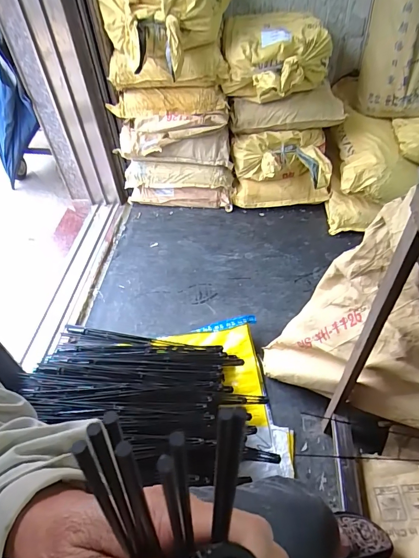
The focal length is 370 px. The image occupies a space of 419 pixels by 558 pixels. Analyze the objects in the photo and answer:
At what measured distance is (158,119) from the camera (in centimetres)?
148.6

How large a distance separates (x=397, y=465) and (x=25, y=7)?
1811mm

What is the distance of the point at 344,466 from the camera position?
83.2 cm

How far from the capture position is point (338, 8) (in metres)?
1.49

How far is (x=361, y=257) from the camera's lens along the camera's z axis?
695 millimetres

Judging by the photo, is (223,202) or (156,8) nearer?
(156,8)

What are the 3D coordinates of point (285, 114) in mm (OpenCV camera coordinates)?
(290, -630, 1442)

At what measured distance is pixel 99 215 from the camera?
1869 mm

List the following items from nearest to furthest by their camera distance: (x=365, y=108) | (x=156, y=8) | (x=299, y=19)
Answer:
(x=156, y=8) < (x=299, y=19) < (x=365, y=108)

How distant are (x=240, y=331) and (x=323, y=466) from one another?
0.45 metres

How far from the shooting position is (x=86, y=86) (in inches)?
63.50

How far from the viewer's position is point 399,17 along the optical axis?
1291 mm

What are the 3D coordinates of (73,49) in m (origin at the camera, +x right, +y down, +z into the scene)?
(-0.539, -0.908, 1.492)

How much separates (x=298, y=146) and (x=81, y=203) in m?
1.13

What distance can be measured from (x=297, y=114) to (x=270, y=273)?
0.61m

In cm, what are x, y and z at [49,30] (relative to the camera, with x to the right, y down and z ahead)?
(-58.4, -90.6, 137.5)

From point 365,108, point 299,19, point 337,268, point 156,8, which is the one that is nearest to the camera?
point 337,268

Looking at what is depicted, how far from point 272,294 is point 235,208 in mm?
538

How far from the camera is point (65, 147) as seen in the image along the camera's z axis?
68.69 inches

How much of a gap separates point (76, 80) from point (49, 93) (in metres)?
0.14

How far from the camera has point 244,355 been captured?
46.93 inches

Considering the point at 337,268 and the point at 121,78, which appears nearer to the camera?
the point at 337,268

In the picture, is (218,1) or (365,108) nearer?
(218,1)
